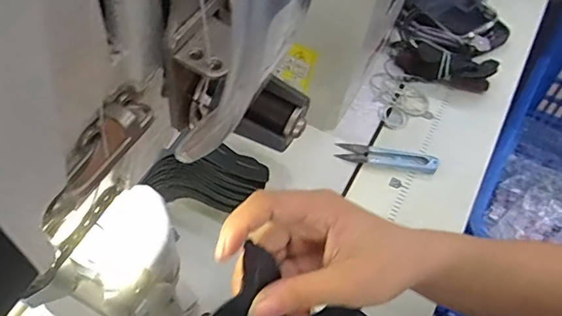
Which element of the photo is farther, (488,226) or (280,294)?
(488,226)

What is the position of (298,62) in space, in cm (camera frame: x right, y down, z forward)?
(1.6, -8.8, 45.3)

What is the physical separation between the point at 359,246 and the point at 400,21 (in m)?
0.429

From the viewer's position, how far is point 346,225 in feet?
0.876

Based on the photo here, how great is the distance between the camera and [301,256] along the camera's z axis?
292mm

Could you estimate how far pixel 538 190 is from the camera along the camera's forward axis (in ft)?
3.298

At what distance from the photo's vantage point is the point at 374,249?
0.878 ft

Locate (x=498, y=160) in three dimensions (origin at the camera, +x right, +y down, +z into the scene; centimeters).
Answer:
(45.7, 0.5, 104.1)

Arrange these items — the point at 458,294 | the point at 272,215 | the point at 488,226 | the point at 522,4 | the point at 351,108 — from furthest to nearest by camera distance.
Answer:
the point at 488,226, the point at 522,4, the point at 351,108, the point at 458,294, the point at 272,215

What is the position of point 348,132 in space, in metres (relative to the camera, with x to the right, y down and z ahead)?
(0.071, -0.026, 0.519)

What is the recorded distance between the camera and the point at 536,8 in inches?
27.41

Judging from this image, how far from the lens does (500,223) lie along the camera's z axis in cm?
95.7

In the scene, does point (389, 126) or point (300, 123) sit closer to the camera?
point (300, 123)

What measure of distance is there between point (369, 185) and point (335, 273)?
0.244 metres

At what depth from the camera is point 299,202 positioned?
0.864 feet

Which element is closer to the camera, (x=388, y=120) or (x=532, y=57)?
(x=388, y=120)

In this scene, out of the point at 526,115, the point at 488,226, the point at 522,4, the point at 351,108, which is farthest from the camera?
the point at 526,115

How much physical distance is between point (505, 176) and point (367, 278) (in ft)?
2.866

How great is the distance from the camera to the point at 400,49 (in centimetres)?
59.0

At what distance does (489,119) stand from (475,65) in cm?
6.5

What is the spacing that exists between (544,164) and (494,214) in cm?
20.0

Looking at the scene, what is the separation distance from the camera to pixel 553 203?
989 millimetres

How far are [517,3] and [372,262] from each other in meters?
0.575
